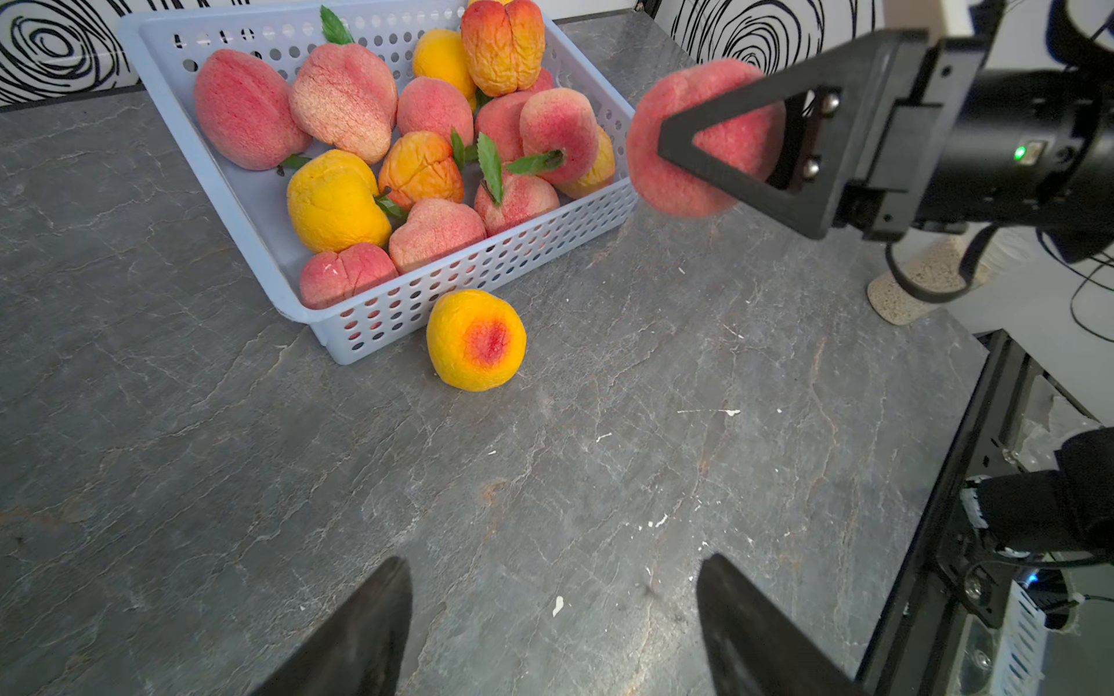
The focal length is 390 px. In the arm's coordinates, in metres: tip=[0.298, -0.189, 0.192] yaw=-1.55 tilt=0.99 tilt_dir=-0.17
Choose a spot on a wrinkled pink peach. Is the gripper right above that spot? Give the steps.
Wrinkled pink peach: at (241, 95)
Spot straight below the gripper: (473, 573)
Offset right in the image ≈ -0.197 m
Offset up in the image ≈ 0.283 m
Image right, in the arm's axes = (cos(yaw), sin(yaw)) = (cos(-1.55), sin(-1.55)) = (0.021, -1.000)
Image up, in the arm's axes = (-sin(yaw), cos(yaw)) = (1.000, 0.021)
Move = offset right × image right + offset up × image up = -0.197 × (0.021, -1.000) + 0.283 × (1.000, 0.021) = (0.279, 0.203) m
Goal = tip + move = (0.298, -0.189) + (0.279, 0.203) = (0.577, 0.014) m
Length of the move = √(0.279² + 0.203²) = 0.345 m
Lined up (within 0.02 m)? 0.345 ≥ 0.02, so no
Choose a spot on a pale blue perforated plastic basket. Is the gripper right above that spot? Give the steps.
Pale blue perforated plastic basket: at (172, 42)
Spot straight below the gripper: (473, 573)
Offset right in the image ≈ -0.246 m
Offset up in the image ≈ 0.309 m
Image right, in the arm's axes = (cos(yaw), sin(yaw)) = (cos(-1.55), sin(-1.55)) = (0.021, -1.000)
Image up, in the arm's axes = (-sin(yaw), cos(yaw)) = (1.000, 0.021)
Move = offset right × image right + offset up × image up = -0.246 × (0.021, -1.000) + 0.309 × (1.000, 0.021) = (0.304, 0.252) m
Goal = tip + move = (0.298, -0.189) + (0.304, 0.252) = (0.602, 0.063) m
Length of the move = √(0.304² + 0.252²) = 0.395 m
Lined up (within 0.02 m)? 0.395 ≥ 0.02, so no
